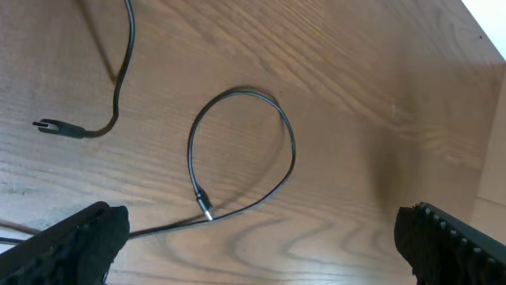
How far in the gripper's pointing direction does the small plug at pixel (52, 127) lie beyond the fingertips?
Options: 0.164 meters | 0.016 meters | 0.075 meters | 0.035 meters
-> 0.164 meters
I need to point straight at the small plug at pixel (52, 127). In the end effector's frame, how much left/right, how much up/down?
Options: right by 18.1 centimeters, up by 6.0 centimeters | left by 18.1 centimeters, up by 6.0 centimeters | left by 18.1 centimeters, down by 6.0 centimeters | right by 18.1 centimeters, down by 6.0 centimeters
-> left by 18.1 centimeters, down by 6.0 centimeters
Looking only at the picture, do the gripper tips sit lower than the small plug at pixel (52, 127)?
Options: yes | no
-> yes
